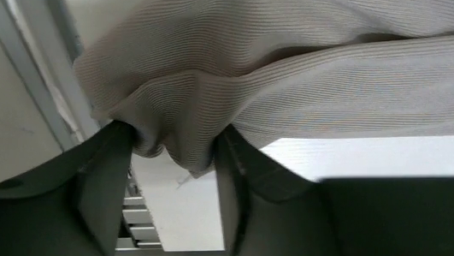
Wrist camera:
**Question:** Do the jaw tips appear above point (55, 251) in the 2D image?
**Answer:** Yes.

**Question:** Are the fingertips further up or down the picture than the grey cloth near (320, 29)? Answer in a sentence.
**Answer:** The fingertips are further down in the picture.

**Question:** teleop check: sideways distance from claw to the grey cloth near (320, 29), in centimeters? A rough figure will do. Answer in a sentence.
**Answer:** The left-right offset of the grey cloth near (320, 29) with respect to the end effector is 5 cm to the right.

